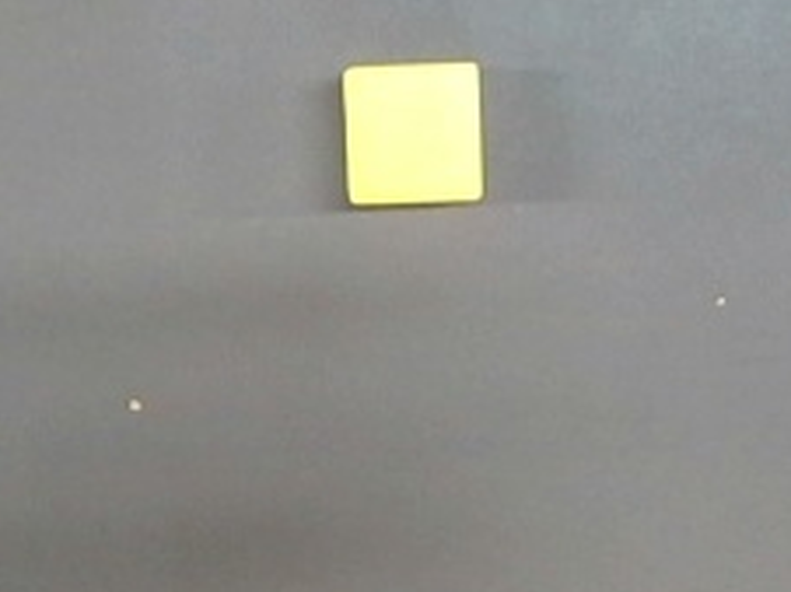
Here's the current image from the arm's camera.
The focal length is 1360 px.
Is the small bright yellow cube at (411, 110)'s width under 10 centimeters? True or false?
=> True
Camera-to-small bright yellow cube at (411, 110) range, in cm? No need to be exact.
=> 50
